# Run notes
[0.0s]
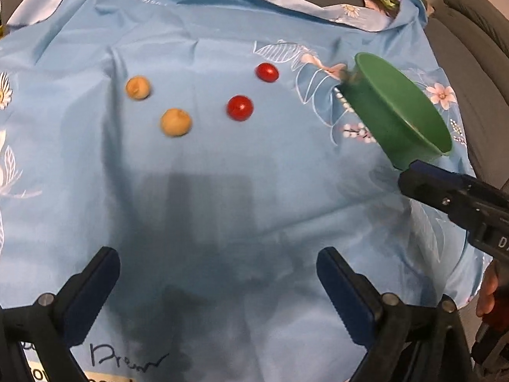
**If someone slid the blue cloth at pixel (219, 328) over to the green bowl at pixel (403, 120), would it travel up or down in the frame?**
up

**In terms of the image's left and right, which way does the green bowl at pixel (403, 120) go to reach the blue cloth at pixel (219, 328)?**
left

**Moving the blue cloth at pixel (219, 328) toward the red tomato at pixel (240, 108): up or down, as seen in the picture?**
up

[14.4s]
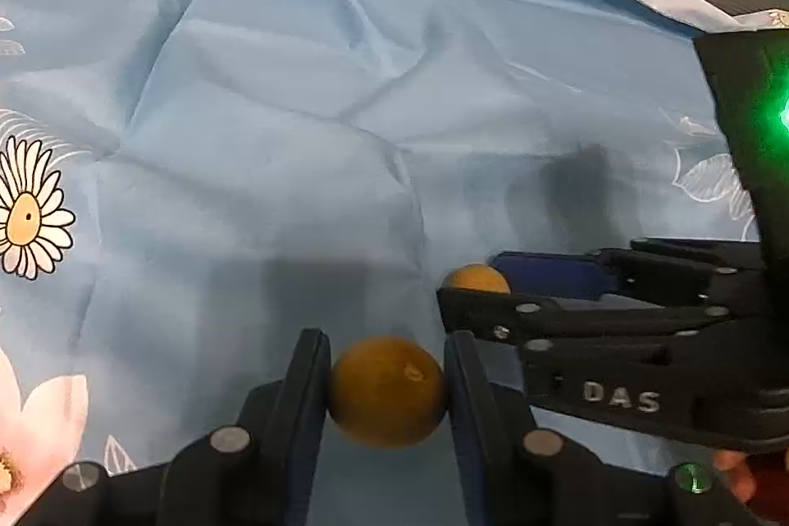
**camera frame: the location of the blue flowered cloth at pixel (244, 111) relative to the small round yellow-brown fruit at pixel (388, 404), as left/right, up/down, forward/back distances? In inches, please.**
2.6 left, then 3.5 up, then 4.7 forward

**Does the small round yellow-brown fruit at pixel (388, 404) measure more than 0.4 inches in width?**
yes

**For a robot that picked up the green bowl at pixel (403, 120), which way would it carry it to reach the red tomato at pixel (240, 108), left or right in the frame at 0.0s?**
left

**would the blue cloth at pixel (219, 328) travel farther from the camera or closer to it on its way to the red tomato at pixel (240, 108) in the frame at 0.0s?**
farther

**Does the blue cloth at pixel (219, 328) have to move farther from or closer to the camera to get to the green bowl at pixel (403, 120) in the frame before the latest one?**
farther

